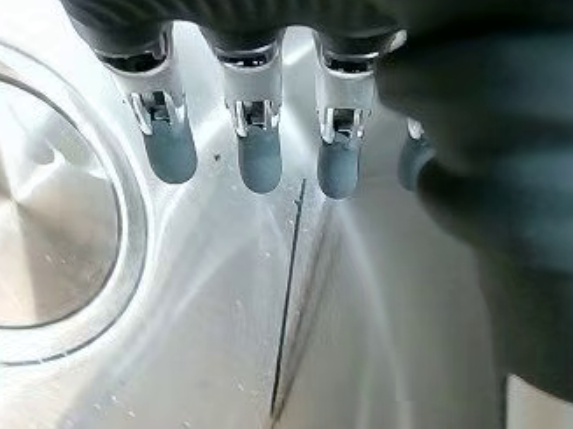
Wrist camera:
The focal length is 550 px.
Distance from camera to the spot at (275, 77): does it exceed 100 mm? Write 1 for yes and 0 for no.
1

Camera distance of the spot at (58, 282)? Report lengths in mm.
approximately 260 mm

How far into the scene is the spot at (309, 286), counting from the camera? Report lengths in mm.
approximately 439 mm

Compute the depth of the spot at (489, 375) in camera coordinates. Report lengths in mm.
approximately 303 mm

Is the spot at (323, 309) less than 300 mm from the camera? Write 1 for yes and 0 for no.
0

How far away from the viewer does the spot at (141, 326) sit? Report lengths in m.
approximately 0.295 m

